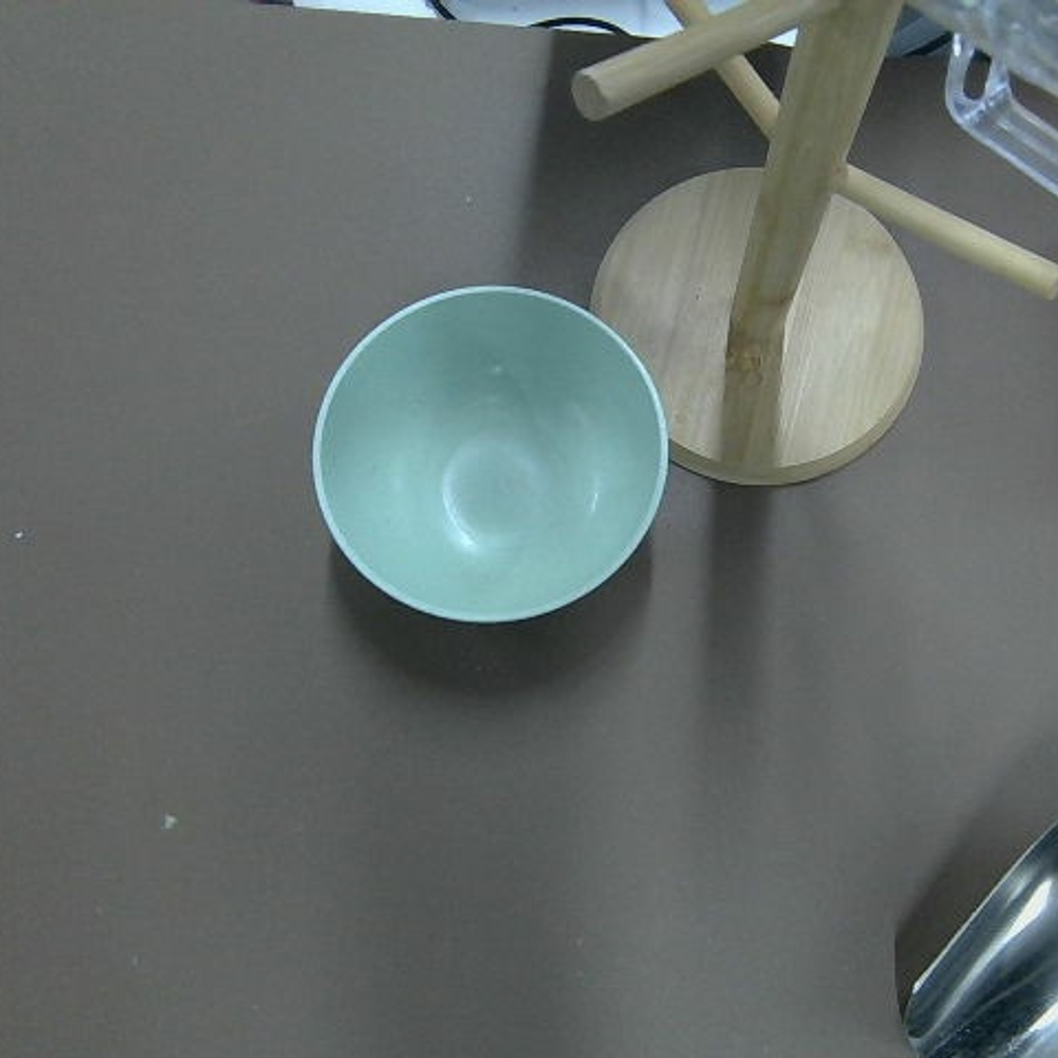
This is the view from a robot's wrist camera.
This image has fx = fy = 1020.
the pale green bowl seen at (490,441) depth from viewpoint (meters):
0.437
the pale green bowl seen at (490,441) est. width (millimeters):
134
